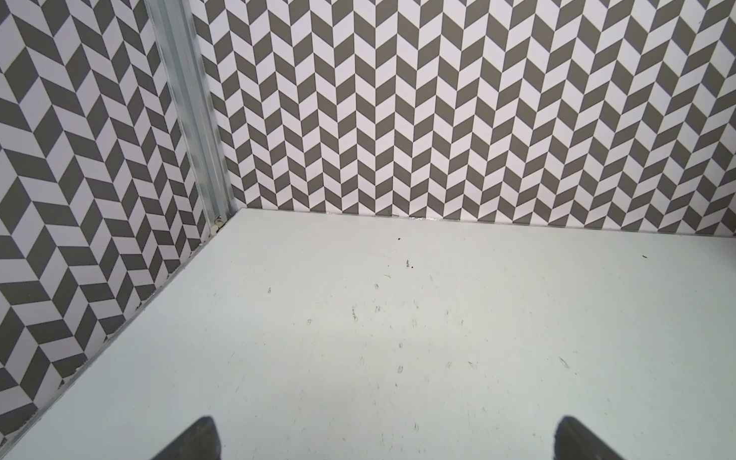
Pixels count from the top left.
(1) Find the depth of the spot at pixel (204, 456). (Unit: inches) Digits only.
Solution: 3.3
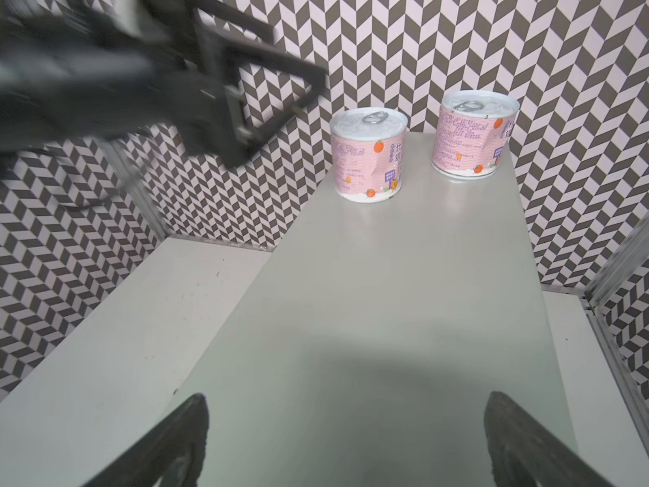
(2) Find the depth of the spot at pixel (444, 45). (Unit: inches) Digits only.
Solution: 16.4
